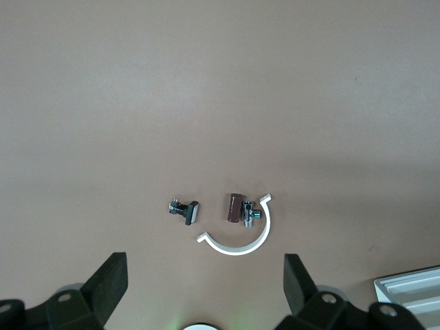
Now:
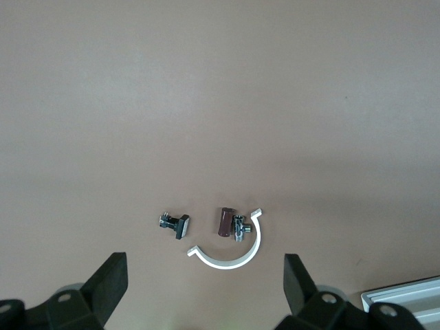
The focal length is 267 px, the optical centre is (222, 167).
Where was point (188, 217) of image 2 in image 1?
[197, 203]
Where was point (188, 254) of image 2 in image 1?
[197, 240]
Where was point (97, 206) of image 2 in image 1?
[108, 193]
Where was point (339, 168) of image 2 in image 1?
[349, 152]
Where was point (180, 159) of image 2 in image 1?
[188, 145]
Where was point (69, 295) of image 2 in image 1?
on the gripper
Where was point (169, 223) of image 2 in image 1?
[178, 209]
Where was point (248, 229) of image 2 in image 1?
[258, 214]
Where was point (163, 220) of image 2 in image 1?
[173, 206]
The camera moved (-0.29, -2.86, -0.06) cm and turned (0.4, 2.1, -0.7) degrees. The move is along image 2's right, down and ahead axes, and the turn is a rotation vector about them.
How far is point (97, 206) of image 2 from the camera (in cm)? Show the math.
Same point in image 1: (108, 193)
Lens distortion: small
Without the rotation = (108, 193) rotated by (-0.4, -2.1, 0.7) degrees = (96, 194)
Parallax in y = 194 − 206 = -12 px
Pixels from centre = 194 − 167 = 27 px
Depth = (focal length × move down − pixels from centre × move ahead) ÷ parallax = (267 × (-2.86) − 27 × (-0.06)) ÷ (-12) = (-763.62 − (-1.62)) ÷ (-12) = -762 ÷ (-12) = 63.5 cm
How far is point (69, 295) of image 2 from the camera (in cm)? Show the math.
Same point in image 1: it moves with the camera, so can't triangulate
Estimated depth ≈ 10.6 cm
